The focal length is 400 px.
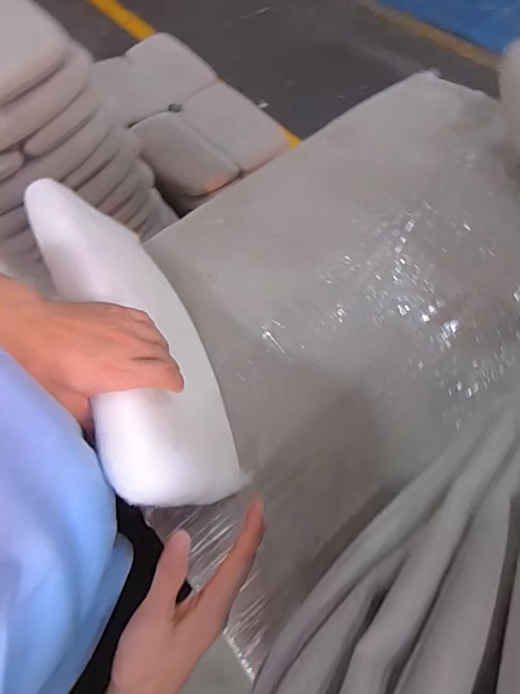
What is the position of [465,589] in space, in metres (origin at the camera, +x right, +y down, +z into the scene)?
(0.149, 0.171, 0.293)

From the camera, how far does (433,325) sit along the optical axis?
57.4cm

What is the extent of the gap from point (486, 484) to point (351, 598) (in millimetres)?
139

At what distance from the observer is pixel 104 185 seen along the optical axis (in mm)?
925

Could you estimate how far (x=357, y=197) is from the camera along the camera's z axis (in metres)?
0.697

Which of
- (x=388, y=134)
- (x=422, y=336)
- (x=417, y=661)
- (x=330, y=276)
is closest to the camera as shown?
(x=417, y=661)

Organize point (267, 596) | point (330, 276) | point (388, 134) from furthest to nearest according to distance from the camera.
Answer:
point (388, 134) → point (330, 276) → point (267, 596)

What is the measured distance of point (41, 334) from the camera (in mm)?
350

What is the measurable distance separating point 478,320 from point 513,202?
0.253 m

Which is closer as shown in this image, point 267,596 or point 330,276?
point 267,596

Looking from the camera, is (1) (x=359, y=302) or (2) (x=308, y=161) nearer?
(1) (x=359, y=302)

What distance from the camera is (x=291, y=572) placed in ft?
1.643

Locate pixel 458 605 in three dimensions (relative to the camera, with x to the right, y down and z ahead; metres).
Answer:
(0.142, 0.178, 0.290)

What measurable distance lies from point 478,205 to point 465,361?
30.7 cm

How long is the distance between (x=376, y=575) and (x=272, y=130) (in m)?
1.418

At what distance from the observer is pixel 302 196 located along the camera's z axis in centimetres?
71.2

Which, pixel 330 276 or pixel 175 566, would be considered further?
pixel 330 276

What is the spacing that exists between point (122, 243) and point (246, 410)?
30.4cm

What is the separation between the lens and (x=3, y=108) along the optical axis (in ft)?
2.519

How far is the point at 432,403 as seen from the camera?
51.9cm

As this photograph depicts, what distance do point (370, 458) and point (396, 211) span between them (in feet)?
1.400

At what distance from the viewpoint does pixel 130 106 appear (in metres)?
1.447

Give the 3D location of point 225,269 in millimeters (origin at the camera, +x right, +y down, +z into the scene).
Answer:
(-54, -138, 677)
